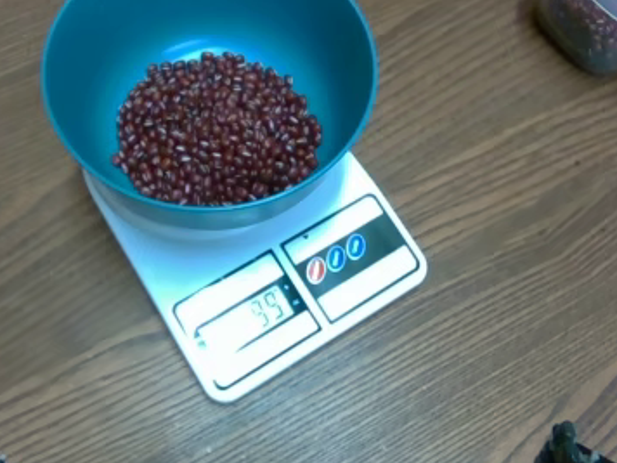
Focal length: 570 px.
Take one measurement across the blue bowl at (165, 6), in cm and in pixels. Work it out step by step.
Actual size ~ 16.5 cm
Edge pixels: (42, 90), (375, 90)
Apparent size = 375 - 42 = 333 px
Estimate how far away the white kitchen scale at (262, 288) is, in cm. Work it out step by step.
Actual size ~ 15.0 cm
Edge pixels: (149, 292), (363, 169)
Apparent size = sqrt((363 - 149)**2 + (292 - 169)**2) = 247 px
Depth = focal length * actual size / apparent size = 570 * 15.0 / 247 = 34.6 cm
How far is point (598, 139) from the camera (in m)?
0.396
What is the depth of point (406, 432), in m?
0.321
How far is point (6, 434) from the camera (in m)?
0.312
